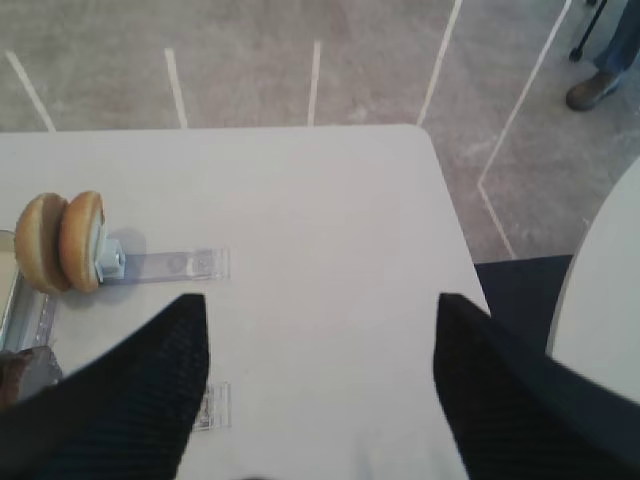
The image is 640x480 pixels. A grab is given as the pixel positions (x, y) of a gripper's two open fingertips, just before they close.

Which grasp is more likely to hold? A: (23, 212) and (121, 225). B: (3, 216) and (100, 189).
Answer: A

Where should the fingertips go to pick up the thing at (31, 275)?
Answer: [[12, 236], [113, 228]]

